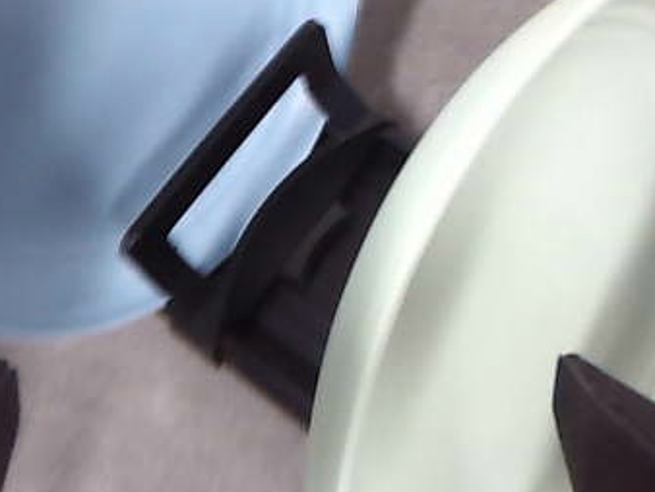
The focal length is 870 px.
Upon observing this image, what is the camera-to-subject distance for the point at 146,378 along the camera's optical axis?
34.1 cm

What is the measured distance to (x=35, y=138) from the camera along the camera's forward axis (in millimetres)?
279

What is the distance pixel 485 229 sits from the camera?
8.00 inches

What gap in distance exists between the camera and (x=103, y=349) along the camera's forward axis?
0.348m

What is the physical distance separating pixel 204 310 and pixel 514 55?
190 mm

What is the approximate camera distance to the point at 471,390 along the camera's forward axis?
0.733ft

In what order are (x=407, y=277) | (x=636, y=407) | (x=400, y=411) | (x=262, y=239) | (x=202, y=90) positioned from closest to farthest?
(x=636, y=407) < (x=407, y=277) < (x=400, y=411) < (x=202, y=90) < (x=262, y=239)

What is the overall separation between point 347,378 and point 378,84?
0.235 metres

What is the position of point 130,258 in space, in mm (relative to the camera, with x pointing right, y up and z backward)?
(-64, -4, -284)

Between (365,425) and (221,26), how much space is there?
0.184m

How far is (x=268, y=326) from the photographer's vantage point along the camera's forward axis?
0.331 metres

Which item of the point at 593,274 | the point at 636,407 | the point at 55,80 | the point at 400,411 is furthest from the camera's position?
the point at 55,80

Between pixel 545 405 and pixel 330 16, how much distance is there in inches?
6.23

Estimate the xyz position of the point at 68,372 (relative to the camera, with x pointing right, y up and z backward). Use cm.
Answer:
(-10.2, -5.0, -34.6)

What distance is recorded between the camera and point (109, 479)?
32.9cm

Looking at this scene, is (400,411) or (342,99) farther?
(342,99)

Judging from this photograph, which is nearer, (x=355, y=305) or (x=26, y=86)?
(x=355, y=305)

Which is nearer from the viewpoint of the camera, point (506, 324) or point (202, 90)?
point (506, 324)

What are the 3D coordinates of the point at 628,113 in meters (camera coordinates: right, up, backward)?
(0.078, 0.035, -0.231)

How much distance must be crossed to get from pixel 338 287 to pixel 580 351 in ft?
0.341

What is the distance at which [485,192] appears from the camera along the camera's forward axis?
0.196 m

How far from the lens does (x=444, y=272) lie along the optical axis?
7.59 inches

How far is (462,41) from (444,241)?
0.700ft
